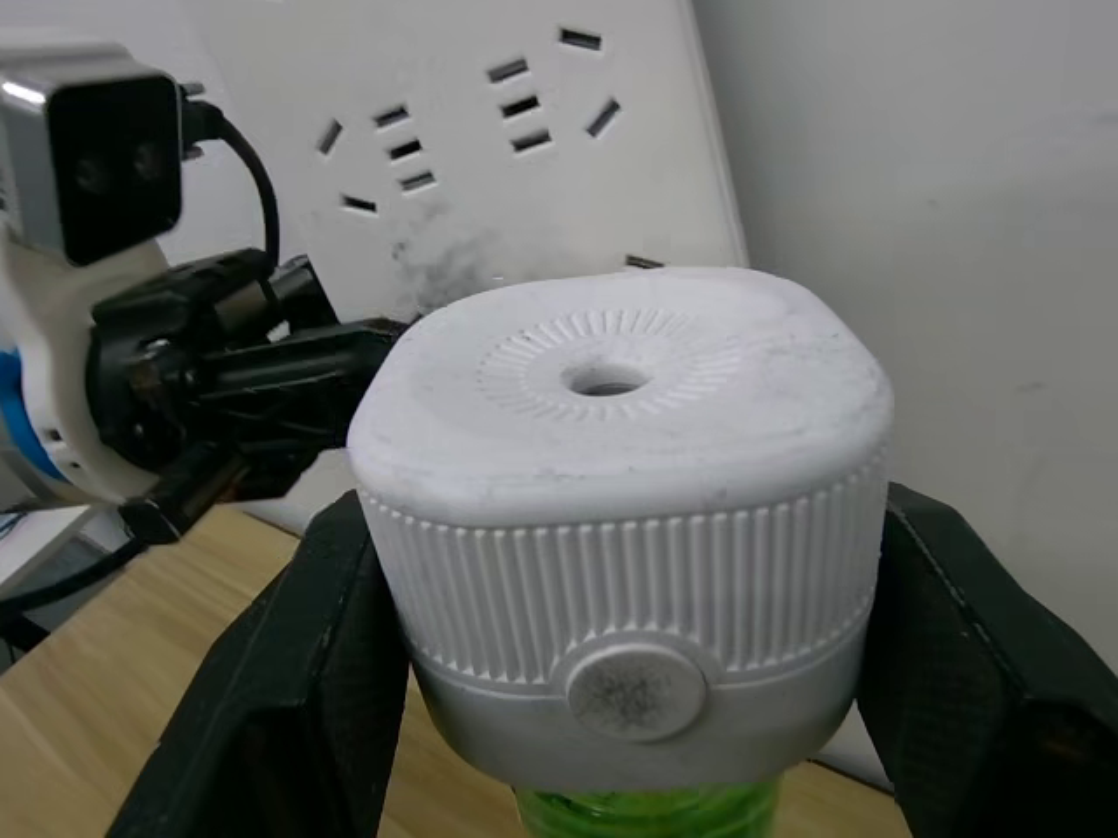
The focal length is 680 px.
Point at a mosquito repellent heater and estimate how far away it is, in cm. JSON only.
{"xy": [615, 522], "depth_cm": 5.9}
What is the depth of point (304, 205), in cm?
15.0
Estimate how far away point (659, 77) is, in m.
0.122
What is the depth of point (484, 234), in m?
0.140
